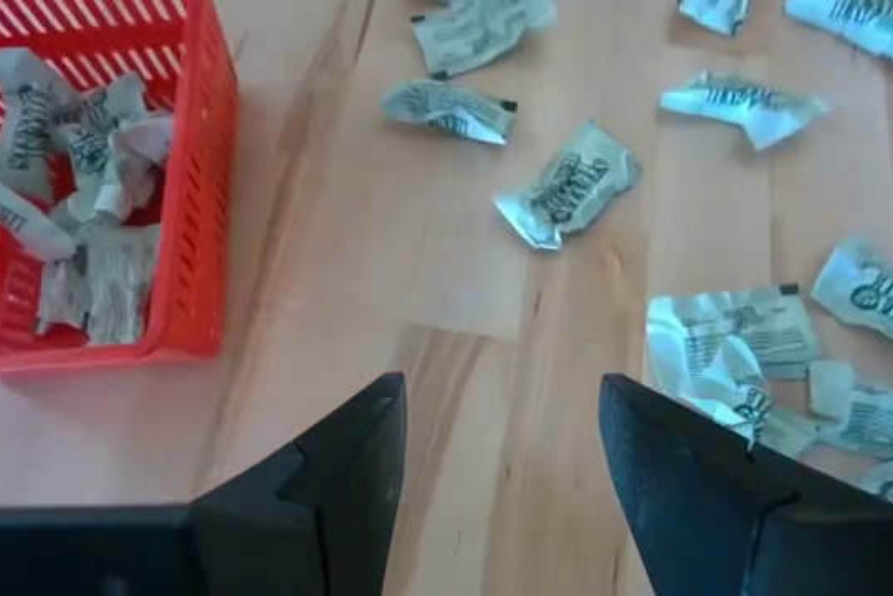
TCP line-up move for the red latticed basket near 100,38	Left by 152 millimetres / up by 82 millimetres.
claw alignment to the crinkly wrapper near 725,98	Right by 94 millimetres / up by 60 millimetres.
end effector approach distance the crinkly wrapper near 725,98	125 millimetres.
